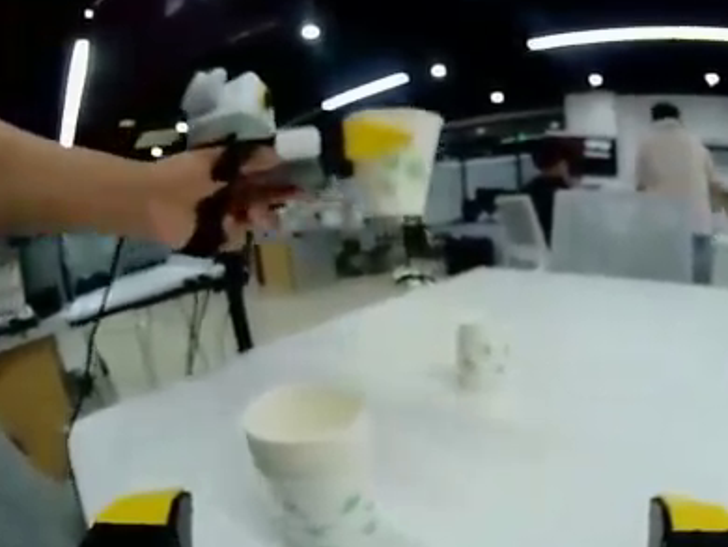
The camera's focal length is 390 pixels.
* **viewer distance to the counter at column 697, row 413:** 0.28 m
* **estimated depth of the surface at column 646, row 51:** 3.30 m
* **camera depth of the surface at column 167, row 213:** 0.29 m
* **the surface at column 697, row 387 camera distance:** 0.33 m
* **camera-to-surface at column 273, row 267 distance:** 5.64 m
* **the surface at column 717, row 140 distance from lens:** 3.04 m
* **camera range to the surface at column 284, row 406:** 0.22 m
